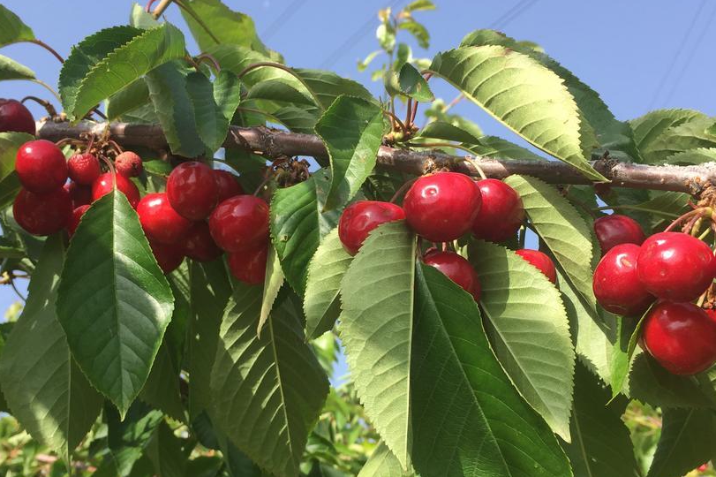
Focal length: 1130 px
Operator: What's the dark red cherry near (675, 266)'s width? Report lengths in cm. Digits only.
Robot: 2.2
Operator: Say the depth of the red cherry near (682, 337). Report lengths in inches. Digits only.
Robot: 12.7
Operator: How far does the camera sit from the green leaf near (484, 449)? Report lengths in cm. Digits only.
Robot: 30.9
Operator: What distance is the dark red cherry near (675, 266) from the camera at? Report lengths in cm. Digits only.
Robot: 31.6
